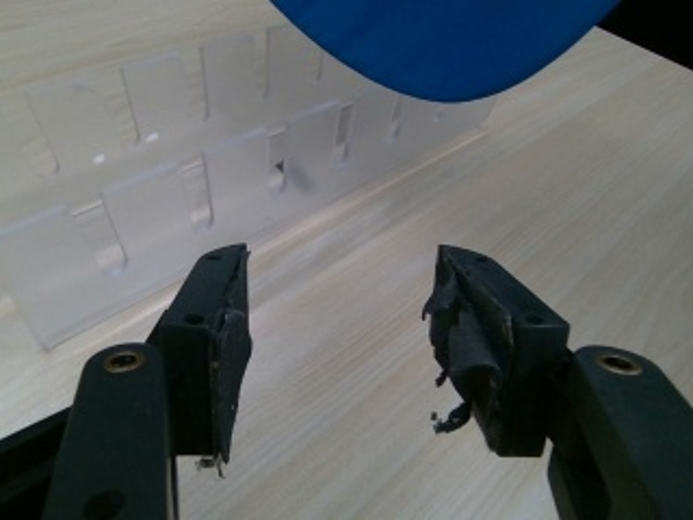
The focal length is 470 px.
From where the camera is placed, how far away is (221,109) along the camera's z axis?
0.24 meters

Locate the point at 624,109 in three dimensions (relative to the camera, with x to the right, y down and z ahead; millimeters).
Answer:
(216, -118, 387)

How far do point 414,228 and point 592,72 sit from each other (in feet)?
0.91

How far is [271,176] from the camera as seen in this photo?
0.656 feet

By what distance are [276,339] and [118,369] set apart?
0.440ft

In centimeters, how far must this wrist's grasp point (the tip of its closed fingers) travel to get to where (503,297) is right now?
4.0

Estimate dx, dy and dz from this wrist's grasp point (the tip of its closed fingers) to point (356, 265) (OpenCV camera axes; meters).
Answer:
(0.005, -0.004, 0.120)

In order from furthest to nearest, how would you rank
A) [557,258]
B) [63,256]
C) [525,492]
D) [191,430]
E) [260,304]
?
[557,258]
[260,304]
[525,492]
[63,256]
[191,430]

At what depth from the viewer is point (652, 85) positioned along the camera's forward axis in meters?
0.42

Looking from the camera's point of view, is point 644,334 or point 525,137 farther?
point 525,137

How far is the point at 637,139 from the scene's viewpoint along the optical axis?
14.14 inches

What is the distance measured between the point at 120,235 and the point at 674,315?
26.3cm

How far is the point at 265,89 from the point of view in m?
0.25

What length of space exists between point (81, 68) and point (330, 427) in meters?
0.29

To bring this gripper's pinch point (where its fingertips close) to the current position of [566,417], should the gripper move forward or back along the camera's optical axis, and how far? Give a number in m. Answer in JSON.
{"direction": "back", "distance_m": 0.038}

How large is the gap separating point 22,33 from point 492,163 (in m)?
0.34

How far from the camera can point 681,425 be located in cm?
6.0

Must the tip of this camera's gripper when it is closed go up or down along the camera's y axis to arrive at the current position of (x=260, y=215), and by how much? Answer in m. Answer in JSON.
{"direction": "up", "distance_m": 0.027}

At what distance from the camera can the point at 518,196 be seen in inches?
11.45

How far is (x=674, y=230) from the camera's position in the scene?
297mm

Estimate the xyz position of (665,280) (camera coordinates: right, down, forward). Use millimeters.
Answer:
(169, 11, 266)

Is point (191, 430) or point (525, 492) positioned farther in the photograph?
point (525, 492)

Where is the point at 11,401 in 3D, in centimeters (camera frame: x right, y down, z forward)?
(-12.3, 5.2, 16.0)

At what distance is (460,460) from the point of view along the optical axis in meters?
0.18

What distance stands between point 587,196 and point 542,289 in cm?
9.4

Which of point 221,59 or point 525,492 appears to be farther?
point 221,59

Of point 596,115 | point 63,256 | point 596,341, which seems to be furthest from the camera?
point 596,115
